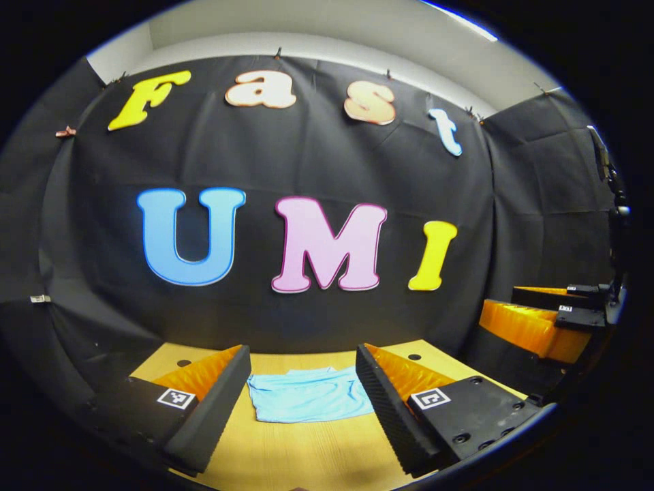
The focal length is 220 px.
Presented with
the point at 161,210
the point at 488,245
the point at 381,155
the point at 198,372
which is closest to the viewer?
the point at 198,372

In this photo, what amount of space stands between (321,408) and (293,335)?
1.047 feet

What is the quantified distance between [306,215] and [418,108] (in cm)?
71.3

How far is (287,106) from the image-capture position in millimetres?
556

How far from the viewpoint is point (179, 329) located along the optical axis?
0.581 metres

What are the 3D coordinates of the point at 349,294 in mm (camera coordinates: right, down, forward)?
(77, 185, 713)

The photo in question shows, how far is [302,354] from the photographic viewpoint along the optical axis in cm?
72.7

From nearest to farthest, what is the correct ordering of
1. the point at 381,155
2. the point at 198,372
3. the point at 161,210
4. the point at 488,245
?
the point at 198,372 < the point at 161,210 < the point at 381,155 < the point at 488,245

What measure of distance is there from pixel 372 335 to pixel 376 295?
200 mm

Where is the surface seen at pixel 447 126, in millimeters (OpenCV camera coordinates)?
(557, -598, 725)

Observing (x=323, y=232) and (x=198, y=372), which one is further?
(x=323, y=232)

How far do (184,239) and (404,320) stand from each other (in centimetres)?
85.1

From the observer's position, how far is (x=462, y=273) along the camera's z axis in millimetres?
828

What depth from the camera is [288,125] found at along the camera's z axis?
22.46 inches

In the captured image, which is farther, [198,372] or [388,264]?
[388,264]

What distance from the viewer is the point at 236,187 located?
0.558m

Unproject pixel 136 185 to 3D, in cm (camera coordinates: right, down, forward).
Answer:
(-57.5, -21.8, 45.4)

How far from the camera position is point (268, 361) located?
2.160 ft

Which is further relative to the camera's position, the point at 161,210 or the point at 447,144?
the point at 447,144

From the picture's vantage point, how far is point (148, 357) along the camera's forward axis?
0.520m

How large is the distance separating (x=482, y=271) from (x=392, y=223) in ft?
1.943

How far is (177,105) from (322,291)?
883 millimetres

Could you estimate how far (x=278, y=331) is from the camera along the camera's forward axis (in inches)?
26.68
